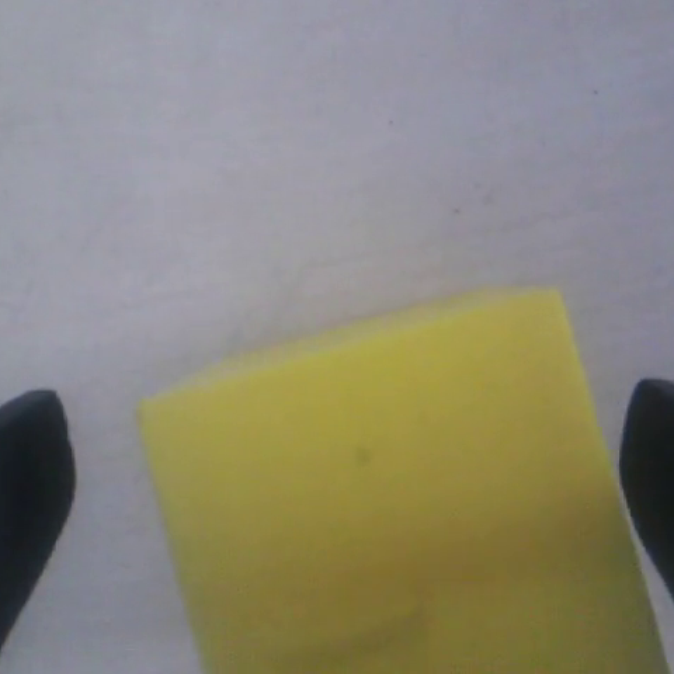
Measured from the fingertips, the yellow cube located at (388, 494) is 3.1 centimeters away.
